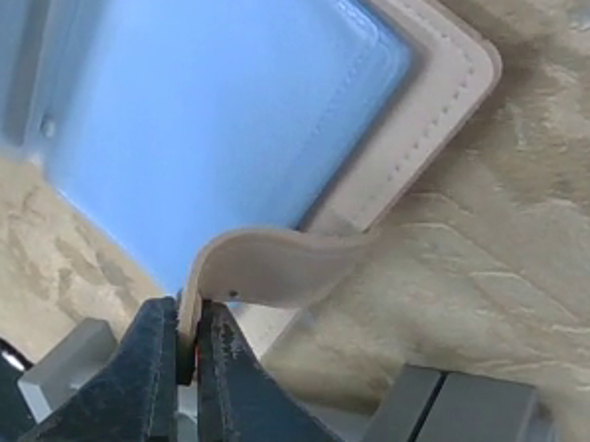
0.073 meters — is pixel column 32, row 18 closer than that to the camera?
nope
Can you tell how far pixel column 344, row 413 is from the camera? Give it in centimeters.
20.0 centimeters
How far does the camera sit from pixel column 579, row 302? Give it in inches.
6.1 inches
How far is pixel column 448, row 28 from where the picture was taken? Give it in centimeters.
13.0 centimeters
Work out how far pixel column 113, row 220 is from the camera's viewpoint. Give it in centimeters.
19.2 centimeters
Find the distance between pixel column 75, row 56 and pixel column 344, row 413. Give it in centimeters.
11.0 centimeters
